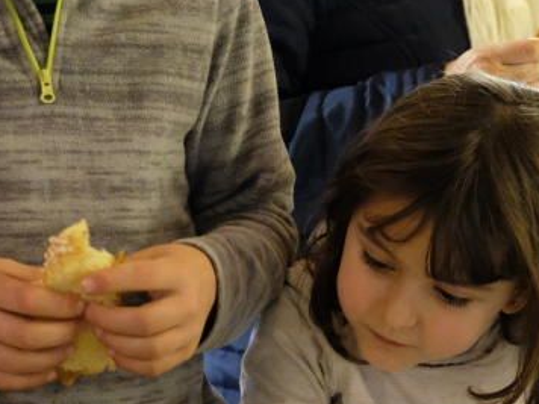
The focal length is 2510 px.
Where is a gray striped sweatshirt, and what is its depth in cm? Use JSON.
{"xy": [21, 165], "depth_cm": 146.5}
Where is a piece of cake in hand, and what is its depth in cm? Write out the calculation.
Location: (68, 282)
Edge pixels: (71, 224), (87, 376)
Span in the image = √((87 - 71)² + (376 - 224)²) = 153 px
Physical span ≈ 8.4 cm
Distance = focal length · physical span / span in the image = 2510 · 8.4 / 153 = 137.8 cm
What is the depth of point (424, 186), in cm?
149.9
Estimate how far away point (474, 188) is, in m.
1.493
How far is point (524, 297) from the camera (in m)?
1.524
